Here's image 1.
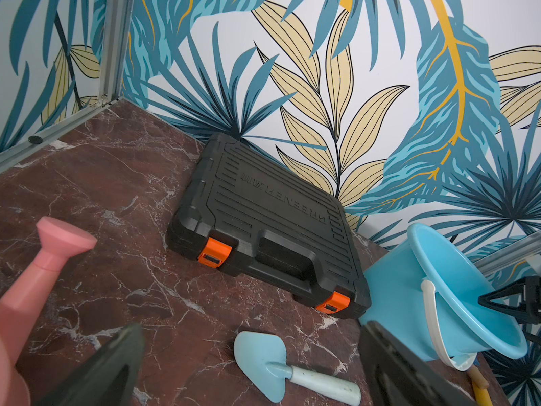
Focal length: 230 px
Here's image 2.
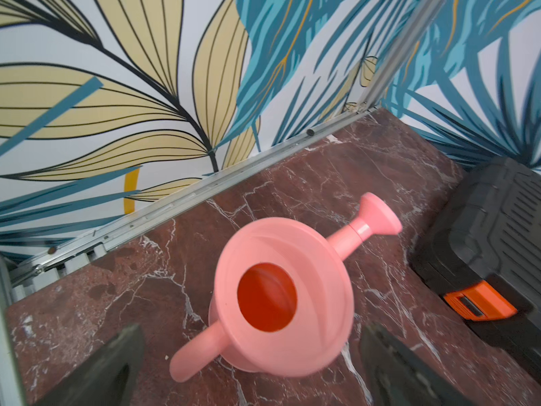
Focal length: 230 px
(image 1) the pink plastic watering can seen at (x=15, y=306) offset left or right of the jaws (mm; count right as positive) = -171
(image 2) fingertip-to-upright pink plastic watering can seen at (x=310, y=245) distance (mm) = 87
